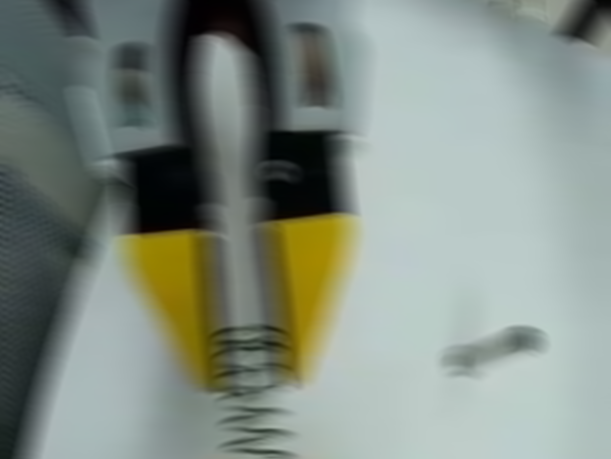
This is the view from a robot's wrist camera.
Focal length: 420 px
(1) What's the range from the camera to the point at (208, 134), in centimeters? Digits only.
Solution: 25
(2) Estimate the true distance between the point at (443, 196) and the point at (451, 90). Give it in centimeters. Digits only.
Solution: 10
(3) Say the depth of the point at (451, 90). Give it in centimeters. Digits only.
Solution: 29
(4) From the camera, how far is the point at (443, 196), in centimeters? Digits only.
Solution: 24
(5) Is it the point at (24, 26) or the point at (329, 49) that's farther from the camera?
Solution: point at (24, 26)
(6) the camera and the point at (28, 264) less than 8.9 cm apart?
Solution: No.
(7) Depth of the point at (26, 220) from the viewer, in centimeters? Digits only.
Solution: 19
